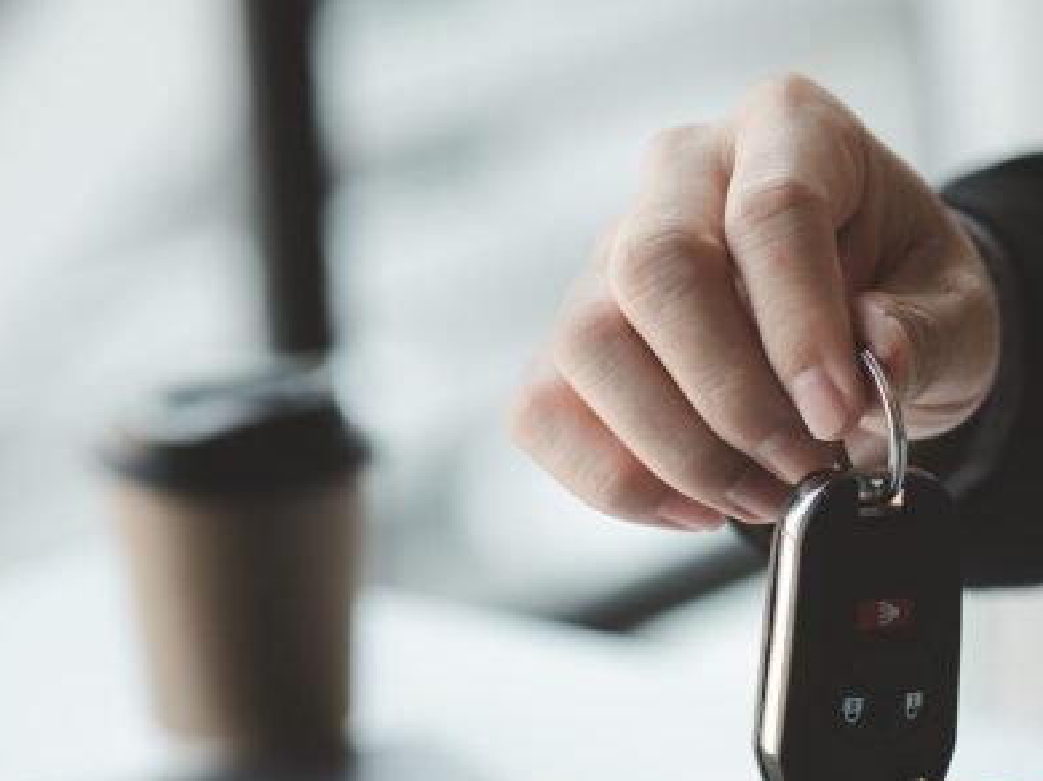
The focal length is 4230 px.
The actual length of the key ring at pixel (897, 439) is close to 2.9 centimeters.
Measured from the camera, the closer of the takeaway coffee cup at pixel (244, 557) and the car key fob at pixel (859, 645) is the car key fob.
From the viewpoint of this photo, the key ring at pixel (897, 439) is 76.3 centimeters away.
The longest side of the takeaway coffee cup at pixel (244, 557) is approximately 10.5 centimeters.
